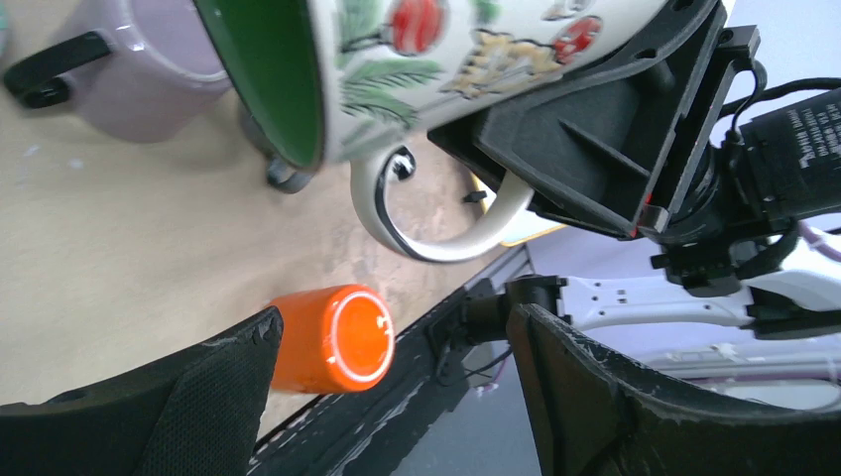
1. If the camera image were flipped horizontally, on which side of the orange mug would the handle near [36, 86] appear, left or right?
right
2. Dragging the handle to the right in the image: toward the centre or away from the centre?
toward the centre
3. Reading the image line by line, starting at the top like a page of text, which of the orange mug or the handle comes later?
the orange mug
